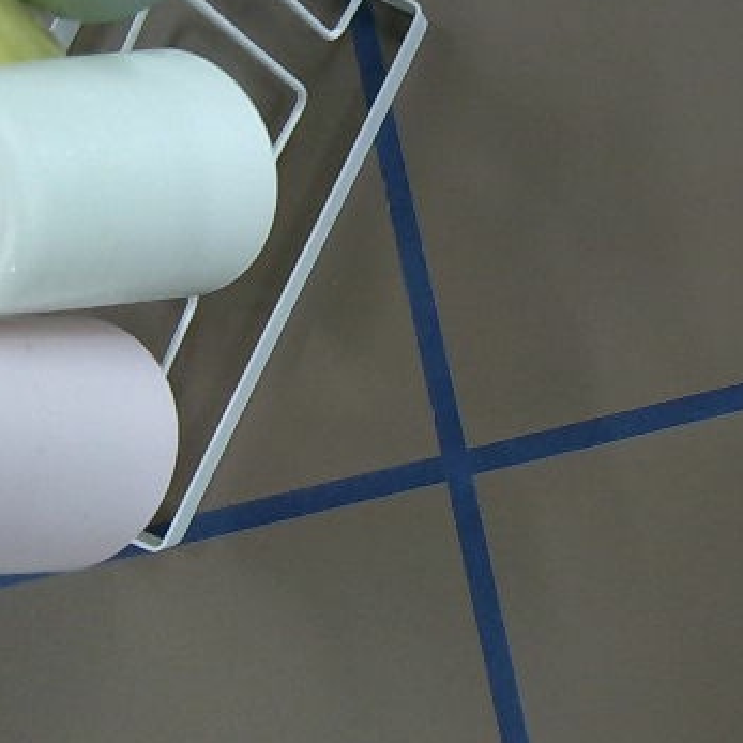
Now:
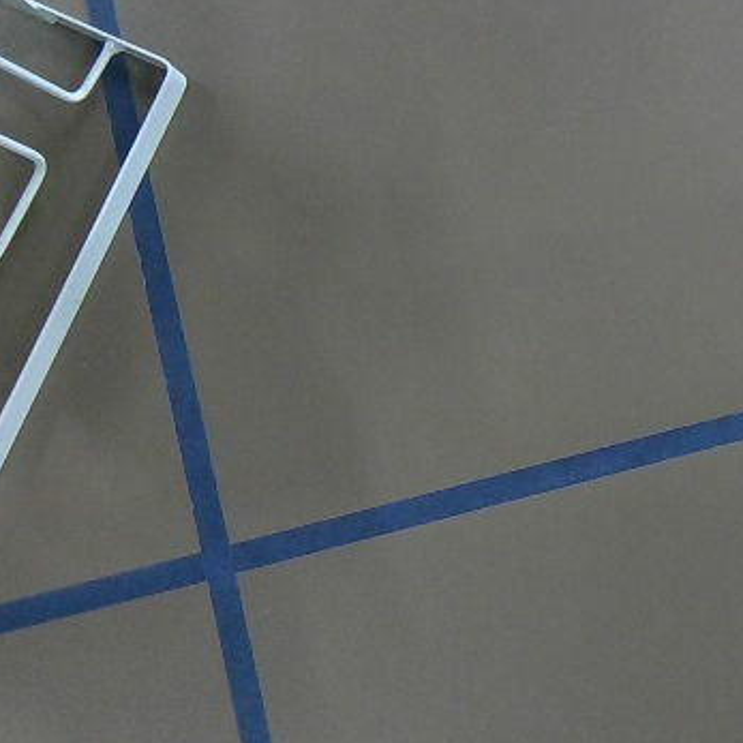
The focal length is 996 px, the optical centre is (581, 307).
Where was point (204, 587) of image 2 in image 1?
[444, 487]
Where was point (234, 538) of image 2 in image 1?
[471, 443]
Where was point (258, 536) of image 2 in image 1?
[492, 441]
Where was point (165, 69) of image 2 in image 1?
[413, 10]
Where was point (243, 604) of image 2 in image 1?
[478, 504]
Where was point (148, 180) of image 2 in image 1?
[392, 115]
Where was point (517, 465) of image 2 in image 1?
[731, 382]
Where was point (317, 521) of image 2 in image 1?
[548, 429]
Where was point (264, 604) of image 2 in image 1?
[499, 503]
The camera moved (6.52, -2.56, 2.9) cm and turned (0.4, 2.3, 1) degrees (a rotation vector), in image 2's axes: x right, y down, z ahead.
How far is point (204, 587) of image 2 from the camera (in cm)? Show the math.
Match in image 1: (444, 487)
Lens distortion: small
Without the rotation = (444, 487) rotated by (-0.4, -2.3, -1) degrees = (406, 498)
Shift in x = 406 − 204 = 202 px
Pixels from centre = 406 − 581 = -175 px
Depth = (focal length × move right − pixels from centre × move ahead) ÷ shift = (996 × 6.52 − (-175) × 2.9) ÷ 202 = (6493.92 − (-507.5)) ÷ 202 = 7001.42 ÷ 202 = 34.7 cm
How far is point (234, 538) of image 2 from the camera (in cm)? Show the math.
Match in image 1: (471, 443)
Lens distortion: small
Without the rotation = (471, 443) rotated by (-0.4, -2.3, -1) degrees = (433, 453)
Shift in x = 433 − 234 = 199 px
Pixels from centre = 433 − 581 = -148 px
Depth = (focal length × move right − pixels from centre × move ahead) ÷ shift = (996 × 6.52 − (-148) × 2.9) ÷ 199 = (6493.92 − (-429.2)) ÷ 199 = 6923.12 ÷ 199 = 34.8 cm
